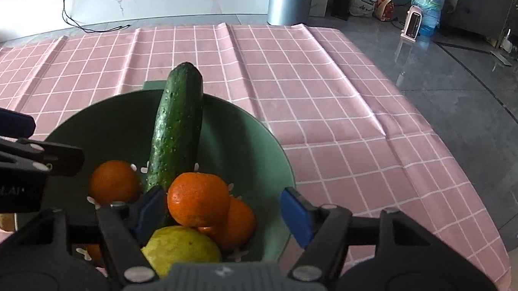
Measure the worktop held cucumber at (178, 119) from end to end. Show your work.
Physical span ≈ 10.1 cm
Endpoints: (167, 190), (188, 62)
Span in the image = √((188 − 167)² + (190 − 62)²) = 130 px
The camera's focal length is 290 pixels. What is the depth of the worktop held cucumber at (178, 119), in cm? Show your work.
Distance from the camera = focal length × physical span / span in the image = 290 × 10.1 / 130 = 22.5 cm
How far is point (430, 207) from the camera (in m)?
0.245
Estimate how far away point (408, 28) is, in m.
1.618
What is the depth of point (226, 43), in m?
0.484
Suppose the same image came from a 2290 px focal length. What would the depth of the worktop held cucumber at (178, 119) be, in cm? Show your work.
Distance from the camera = focal length × physical span / span in the image = 2290 × 10.1 / 130 = 177.9 cm
